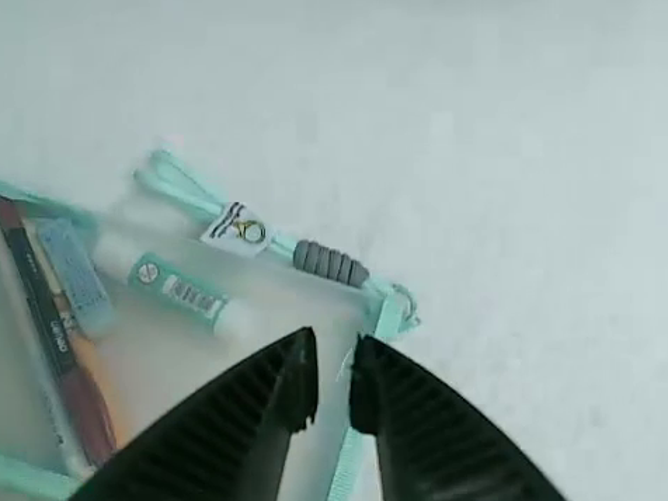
The depth of the surface at [439, 438] is 9.9 cm.
The Euclidean distance from the surface at [54, 181] to the surface at [465, 254] measures 21.7 cm.
The surface at [153, 131] appears at a camera distance of 34.8 cm.
